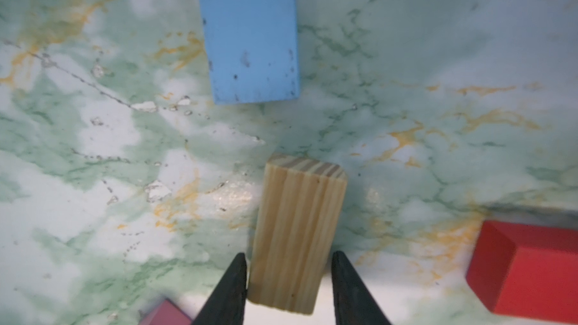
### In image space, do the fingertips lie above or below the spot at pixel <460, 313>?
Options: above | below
above

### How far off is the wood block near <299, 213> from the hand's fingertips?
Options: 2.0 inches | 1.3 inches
1.3 inches

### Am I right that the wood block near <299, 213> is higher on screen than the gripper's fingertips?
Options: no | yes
yes

